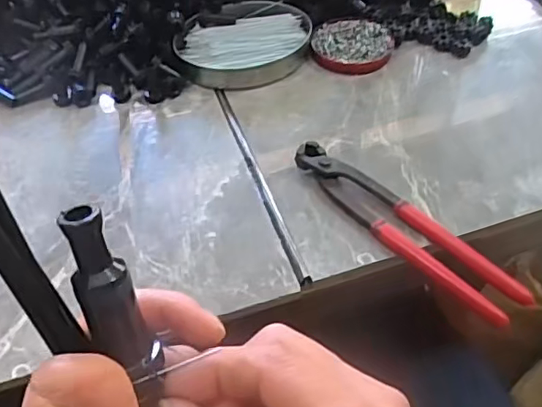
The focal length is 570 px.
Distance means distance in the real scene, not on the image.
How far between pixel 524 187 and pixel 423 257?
0.117 m

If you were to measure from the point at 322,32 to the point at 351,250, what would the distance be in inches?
10.22

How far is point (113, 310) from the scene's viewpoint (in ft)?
0.626

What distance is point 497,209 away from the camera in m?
0.439

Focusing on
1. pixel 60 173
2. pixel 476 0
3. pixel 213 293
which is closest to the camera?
pixel 213 293

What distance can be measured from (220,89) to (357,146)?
14.6cm

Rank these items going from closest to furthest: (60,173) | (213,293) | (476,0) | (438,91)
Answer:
(213,293) → (60,173) → (438,91) → (476,0)

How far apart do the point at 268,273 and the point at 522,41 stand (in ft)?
1.211

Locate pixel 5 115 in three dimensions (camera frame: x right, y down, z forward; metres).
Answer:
(-0.245, -0.081, 0.528)

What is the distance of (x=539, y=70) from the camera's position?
0.543m

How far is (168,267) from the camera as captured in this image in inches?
16.34

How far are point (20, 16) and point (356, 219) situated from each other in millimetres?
408

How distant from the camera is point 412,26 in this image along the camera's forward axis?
0.579 metres

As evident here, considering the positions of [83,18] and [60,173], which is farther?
[83,18]

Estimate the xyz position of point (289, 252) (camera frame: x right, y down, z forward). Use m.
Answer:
(0.013, 0.036, 0.421)

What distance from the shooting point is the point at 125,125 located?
51.5 centimetres

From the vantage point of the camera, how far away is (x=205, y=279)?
1.339 feet

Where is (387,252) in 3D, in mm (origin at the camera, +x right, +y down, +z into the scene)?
(85, 36, 417)

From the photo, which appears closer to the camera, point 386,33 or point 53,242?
point 53,242

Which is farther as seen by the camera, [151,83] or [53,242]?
[151,83]

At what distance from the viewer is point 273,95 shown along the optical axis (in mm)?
535

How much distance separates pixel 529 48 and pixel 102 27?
0.419 metres

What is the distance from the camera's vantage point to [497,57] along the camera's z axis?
562 millimetres
